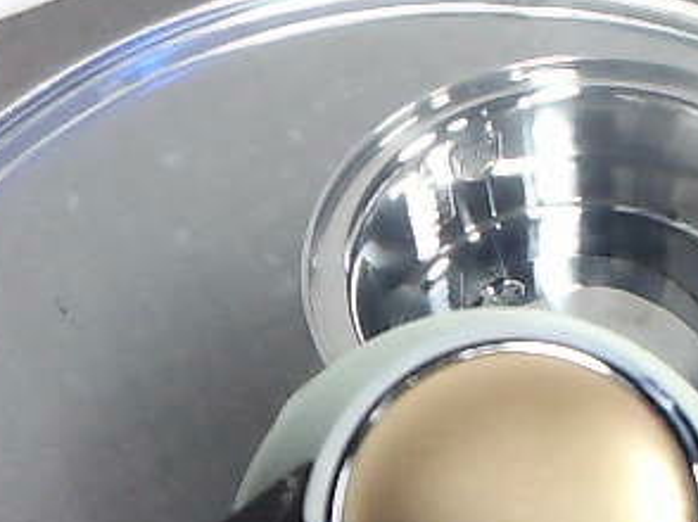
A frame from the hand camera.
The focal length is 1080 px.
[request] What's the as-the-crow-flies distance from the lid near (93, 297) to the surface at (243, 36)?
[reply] approx 17.0in
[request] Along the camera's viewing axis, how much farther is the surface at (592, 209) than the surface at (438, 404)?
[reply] The surface at (592, 209) is farther by 16.4in.
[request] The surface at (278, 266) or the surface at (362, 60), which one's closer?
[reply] The surface at (278, 266), I think.
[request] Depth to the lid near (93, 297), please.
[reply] About 25.9in.
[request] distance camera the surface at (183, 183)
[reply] It's 27.7in away.
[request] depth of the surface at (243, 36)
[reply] Estimated at 9.8in.
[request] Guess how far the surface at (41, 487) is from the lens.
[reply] About 22.8in from the camera.
